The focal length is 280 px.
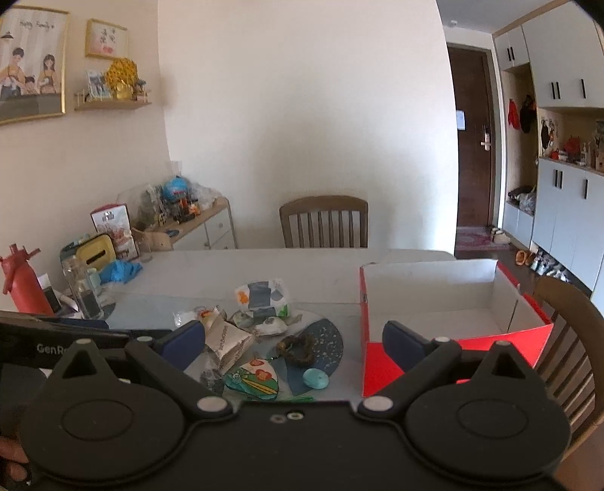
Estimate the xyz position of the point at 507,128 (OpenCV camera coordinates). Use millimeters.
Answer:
(2260, -1378, 2125)

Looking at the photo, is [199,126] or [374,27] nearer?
[374,27]

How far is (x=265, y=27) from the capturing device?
3.690ft

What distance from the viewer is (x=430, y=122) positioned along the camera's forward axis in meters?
1.199

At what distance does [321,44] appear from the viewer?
1.132m

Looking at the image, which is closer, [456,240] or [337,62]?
[337,62]

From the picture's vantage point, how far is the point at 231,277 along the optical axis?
29.85 inches

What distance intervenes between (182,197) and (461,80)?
2963 mm

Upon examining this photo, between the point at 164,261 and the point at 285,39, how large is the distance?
124.7 centimetres

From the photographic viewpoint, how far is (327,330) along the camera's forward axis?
50.9cm

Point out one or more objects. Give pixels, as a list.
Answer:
- glass jar [81, 289]

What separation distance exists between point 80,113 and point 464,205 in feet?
11.297

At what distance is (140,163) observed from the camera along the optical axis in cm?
126.6

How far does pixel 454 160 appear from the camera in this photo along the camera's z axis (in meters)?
1.248

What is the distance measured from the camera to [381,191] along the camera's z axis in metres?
1.402

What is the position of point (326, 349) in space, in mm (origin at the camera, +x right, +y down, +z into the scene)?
(52, 157, 463)

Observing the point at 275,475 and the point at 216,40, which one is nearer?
the point at 275,475

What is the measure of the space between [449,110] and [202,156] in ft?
4.554
